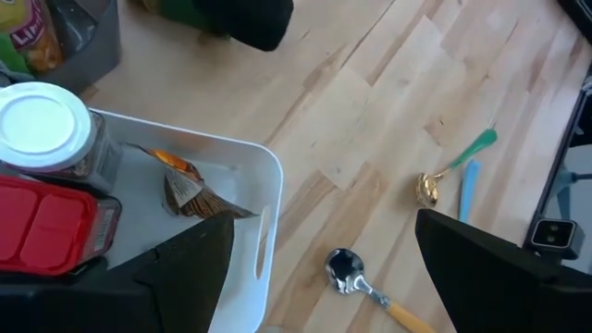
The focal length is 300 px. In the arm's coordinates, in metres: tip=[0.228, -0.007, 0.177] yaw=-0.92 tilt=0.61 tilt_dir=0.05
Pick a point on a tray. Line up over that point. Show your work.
Tray: pixel (268, 185)
Where the gripper would land: (236, 216)
Gap right in the picture ≈ 0.014 m
Gap up in the picture ≈ 0.025 m
Picture right, in the arm's axes = (cos(yaw), sin(yaw)) = (cos(-0.92), sin(-0.92)) = (0.606, -0.796)
Picture up, in the arm's axes = (-sin(yaw), cos(yaw)) = (0.796, 0.606)
Move = gap right × picture right + gap up × picture up = 0.014 × (0.606, -0.796) + 0.025 × (0.796, 0.606) = (0.028, 0.004) m
Goal = tip + move = (0.228, -0.007) + (0.028, 0.004) = (0.256, -0.003) m
Length of the move = √(0.028² + 0.004²) = 0.028 m
Lined up already (within 0.02 m)? 0.028 ≥ 0.02, so no
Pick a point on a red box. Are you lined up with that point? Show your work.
Red box: pixel (46, 227)
Where the gripper would land: (236, 216)
Gap right in the picture ≈ -0.119 m
Gap up in the picture ≈ -0.005 m
Picture right, in the arm's axes = (cos(yaw), sin(yaw)) = (cos(-0.92), sin(-0.92)) = (0.606, -0.796)
Picture up, in the arm's axes = (-sin(yaw), cos(yaw)) = (0.796, 0.606)
Move = gap right × picture right + gap up × picture up = -0.119 × (0.606, -0.796) + (-0.005) × (0.796, 0.606) = (-0.076, 0.092) m
Goal = tip + move = (0.228, -0.007) + (-0.076, 0.092) = (0.152, 0.085) m
Length of the move = √((-0.076)² + 0.092²) = 0.119 m
Lined up (within 0.02 m)? 0.119 ≥ 0.02, so no
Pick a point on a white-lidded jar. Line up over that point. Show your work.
White-lidded jar: pixel (42, 125)
Where the gripper would land: (236, 216)
Gap right in the picture ≈ -0.118 m
Gap up in the picture ≈ 0.047 m
Picture right, in the arm's axes = (cos(yaw), sin(yaw)) = (cos(-0.92), sin(-0.92)) = (0.606, -0.796)
Picture up, in the arm's axes = (-sin(yaw), cos(yaw)) = (0.796, 0.606)
Move = gap right × picture right + gap up × picture up = -0.118 × (0.606, -0.796) + 0.047 × (0.796, 0.606) = (-0.034, 0.122) m
Goal = tip + move = (0.228, -0.007) + (-0.034, 0.122) = (0.194, 0.115) m
Length of the move = √((-0.034)² + 0.122²) = 0.127 m
Lined up already (within 0.02 m)? 0.127 ≥ 0.02, so no
